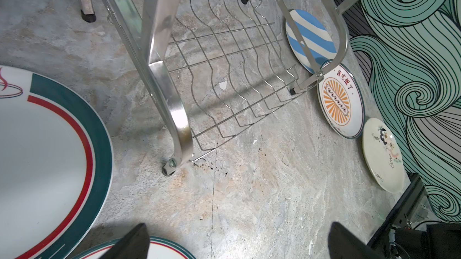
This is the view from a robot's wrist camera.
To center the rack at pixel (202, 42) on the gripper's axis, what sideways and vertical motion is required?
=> 6.2 centimetres to the left and 5.9 centimetres up.
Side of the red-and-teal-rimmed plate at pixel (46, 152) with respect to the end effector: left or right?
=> The red-and-teal-rimmed plate at pixel (46, 152)? left.
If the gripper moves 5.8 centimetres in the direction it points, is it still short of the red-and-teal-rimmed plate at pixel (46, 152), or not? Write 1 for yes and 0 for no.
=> 1
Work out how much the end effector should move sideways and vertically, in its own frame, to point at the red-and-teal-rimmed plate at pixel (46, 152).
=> Move the gripper 20.3 centimetres to the left and 2.7 centimetres down.
